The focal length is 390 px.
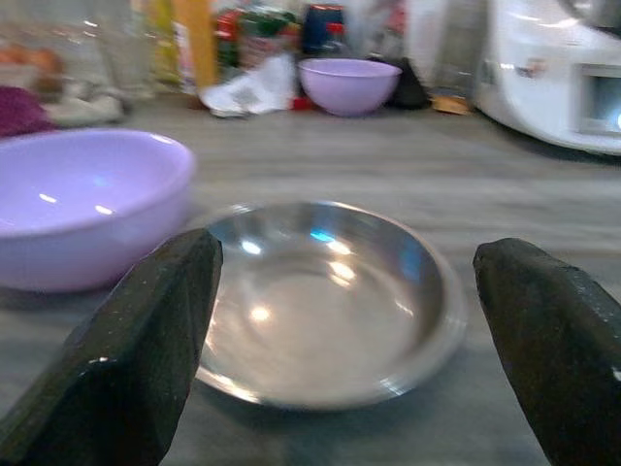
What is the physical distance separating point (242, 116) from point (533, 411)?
0.546 metres

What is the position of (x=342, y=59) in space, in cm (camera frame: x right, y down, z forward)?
(5.1, -26.9, 63.3)

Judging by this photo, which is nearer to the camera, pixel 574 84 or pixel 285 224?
pixel 285 224

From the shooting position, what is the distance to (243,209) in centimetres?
25.9

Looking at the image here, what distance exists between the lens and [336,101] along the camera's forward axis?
56.2cm

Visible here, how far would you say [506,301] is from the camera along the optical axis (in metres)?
0.086

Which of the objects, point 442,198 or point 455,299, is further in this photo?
point 442,198

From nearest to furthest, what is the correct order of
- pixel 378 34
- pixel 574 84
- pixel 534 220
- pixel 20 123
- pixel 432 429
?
pixel 432 429
pixel 534 220
pixel 20 123
pixel 574 84
pixel 378 34

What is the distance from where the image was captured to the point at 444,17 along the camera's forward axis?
62.4 centimetres

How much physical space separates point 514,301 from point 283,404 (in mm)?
96

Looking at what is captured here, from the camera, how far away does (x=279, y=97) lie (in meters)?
0.605

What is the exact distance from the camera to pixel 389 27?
655 mm

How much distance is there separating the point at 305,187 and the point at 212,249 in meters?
0.275

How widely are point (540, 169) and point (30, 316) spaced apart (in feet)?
1.554

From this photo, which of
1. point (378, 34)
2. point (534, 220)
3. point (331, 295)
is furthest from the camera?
point (378, 34)

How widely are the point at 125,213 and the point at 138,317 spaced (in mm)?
144

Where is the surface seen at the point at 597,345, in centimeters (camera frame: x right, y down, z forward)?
(4.4, 1.8, 6.0)

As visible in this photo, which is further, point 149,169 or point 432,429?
point 149,169

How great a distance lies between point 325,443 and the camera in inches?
6.42

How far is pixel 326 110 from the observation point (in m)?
0.583

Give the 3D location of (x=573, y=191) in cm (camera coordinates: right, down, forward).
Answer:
(25.6, -3.5, 38.4)

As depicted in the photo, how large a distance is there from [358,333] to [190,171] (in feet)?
0.439

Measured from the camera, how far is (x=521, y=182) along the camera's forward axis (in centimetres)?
40.1
